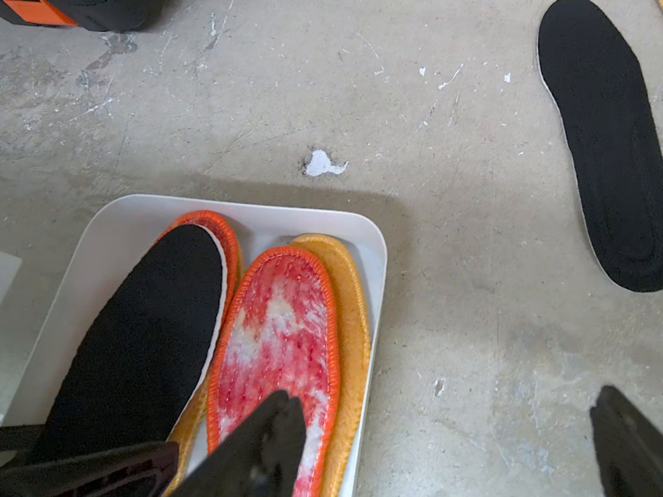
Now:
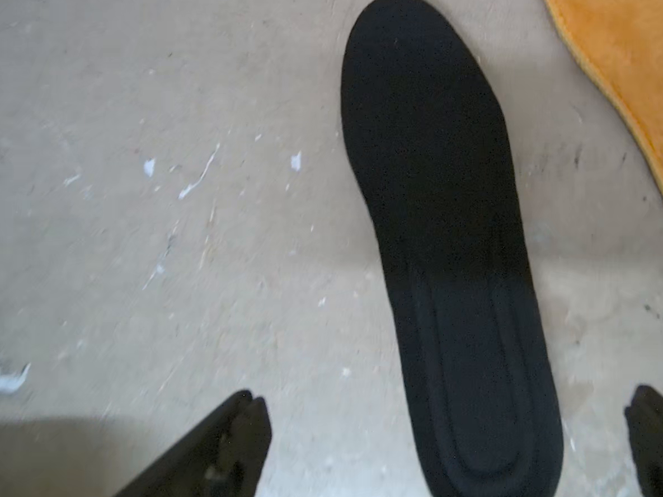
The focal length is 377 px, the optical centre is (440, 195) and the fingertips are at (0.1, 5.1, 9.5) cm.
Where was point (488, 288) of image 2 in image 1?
[632, 155]
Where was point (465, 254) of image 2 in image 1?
[616, 134]
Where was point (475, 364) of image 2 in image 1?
[624, 195]
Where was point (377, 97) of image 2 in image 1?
[560, 47]
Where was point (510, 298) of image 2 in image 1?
[646, 161]
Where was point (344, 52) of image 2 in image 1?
[539, 25]
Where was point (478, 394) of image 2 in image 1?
[626, 212]
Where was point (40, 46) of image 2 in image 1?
[366, 7]
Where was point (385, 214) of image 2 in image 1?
[565, 108]
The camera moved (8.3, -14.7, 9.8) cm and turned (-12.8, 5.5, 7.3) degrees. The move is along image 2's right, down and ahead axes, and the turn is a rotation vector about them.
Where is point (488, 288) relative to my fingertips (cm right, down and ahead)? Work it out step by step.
In image 1: (632, 155)
Lens distortion: small
With the camera's turn undone = (632, 155) rotated by (12.8, -5.5, -7.3) degrees = (586, 47)
Parallax in y = 47 - 288 = -241 px
Pixels from centre = 47 - 195 = -148 px
Depth = (focal length * move down - pixels from centre * move ahead) / parallax = (377 * (-14.7) - (-148) * 9.8) / (-241) = (-5541.9 - (-1450.4)) / (-241) = -4091.5 / (-241) = 17.0 cm
Right of the camera ≈ 2.2 cm
Down from the camera ≈ 3.9 cm
Offset = (right, down, depth) - fingertips = (2.2, 3.9, 17.0) - (0.1, 5.1, 9.5) = (2.1, -1.2, 7.5) cm
Between the fingers? no
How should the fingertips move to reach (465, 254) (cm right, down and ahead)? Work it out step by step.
In image 1: (616, 134)
Lens distortion: small
With the camera's turn undone = (616, 134) rotated by (12.8, -5.5, -7.3) degrees = (569, 26)
Parallax in y = 26 - 254 = -228 px
Pixels from centre = 26 - 195 = -169 px
Depth = (focal length * move down - pixels from centre * move ahead) / parallax = (377 * (-14.7) - (-169) * 9.8) / (-228) = (-5541.9 - (-1656.2)) / (-228) = -3885.7 / (-228) = 17.0 cm
Right of the camera ≈ 1.1 cm
Down from the camera ≈ 2.5 cm
Offset = (right, down, depth) - fingertips = (1.1, 2.5, 17.0) - (0.1, 5.1, 9.5) = (1.0, -2.6, 7.5) cm
Between the fingers? no
